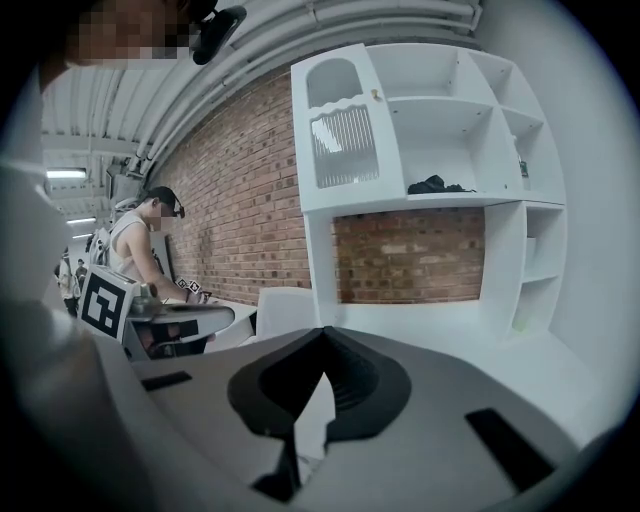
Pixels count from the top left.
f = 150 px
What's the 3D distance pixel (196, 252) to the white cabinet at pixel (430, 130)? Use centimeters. around 188.8 centimeters
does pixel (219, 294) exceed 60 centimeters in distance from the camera yes
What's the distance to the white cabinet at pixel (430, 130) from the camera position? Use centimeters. around 42.4 centimeters
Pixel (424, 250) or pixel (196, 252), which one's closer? pixel (424, 250)
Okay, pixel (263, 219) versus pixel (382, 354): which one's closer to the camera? pixel (382, 354)
